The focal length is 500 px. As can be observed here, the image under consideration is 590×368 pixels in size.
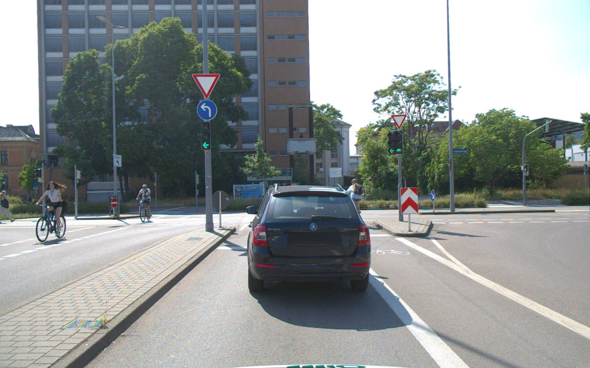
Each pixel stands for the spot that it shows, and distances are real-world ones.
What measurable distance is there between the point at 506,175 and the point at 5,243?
50.4m

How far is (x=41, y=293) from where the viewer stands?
7.06 metres

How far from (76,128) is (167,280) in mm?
49740

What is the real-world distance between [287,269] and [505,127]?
42.9m

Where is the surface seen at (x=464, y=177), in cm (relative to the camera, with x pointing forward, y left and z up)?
(5587, -1853, 43)

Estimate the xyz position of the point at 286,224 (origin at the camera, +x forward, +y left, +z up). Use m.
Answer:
(6.29, 0.17, -0.53)

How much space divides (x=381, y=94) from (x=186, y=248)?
205 feet

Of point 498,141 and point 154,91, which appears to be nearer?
point 498,141

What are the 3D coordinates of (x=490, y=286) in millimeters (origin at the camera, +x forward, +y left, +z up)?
(7462, -2865, -1515)

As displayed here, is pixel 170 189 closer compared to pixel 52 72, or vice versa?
pixel 170 189

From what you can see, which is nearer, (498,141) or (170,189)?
(498,141)

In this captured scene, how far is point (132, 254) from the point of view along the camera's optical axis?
32.5 ft

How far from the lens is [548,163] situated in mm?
46130

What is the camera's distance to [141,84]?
50.5 metres

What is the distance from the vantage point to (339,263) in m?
6.24

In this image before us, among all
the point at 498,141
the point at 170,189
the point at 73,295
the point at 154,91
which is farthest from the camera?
the point at 170,189

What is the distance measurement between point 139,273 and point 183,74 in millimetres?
48717

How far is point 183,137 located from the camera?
5428cm

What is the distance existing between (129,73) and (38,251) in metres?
44.8

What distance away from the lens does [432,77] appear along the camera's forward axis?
2695 inches

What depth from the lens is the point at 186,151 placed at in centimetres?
5296

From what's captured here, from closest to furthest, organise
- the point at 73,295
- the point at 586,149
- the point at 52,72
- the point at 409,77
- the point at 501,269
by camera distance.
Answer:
the point at 73,295 → the point at 501,269 → the point at 586,149 → the point at 409,77 → the point at 52,72

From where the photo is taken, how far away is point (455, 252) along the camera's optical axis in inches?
438
